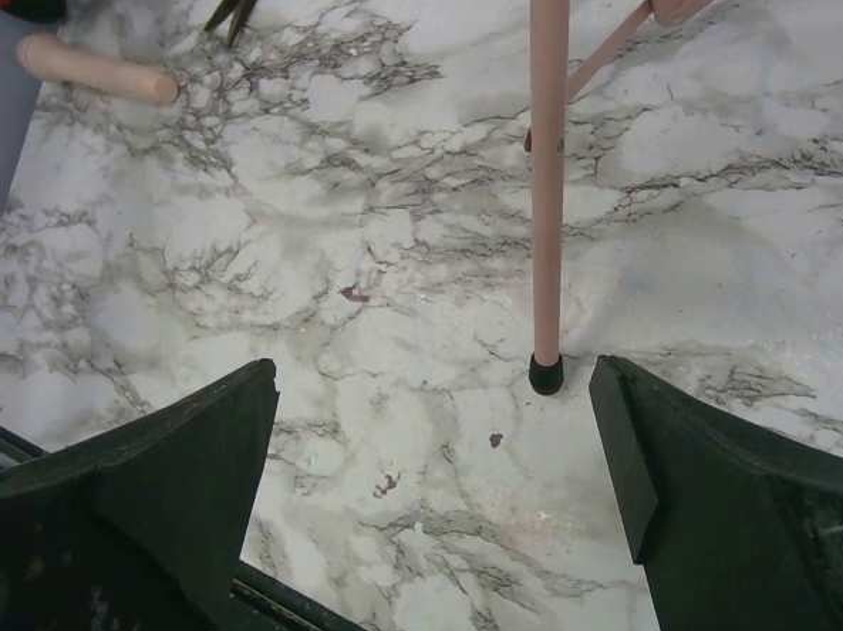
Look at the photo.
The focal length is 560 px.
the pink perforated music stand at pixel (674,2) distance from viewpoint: 28.2 cm
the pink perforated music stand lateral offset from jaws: 11.7 cm right
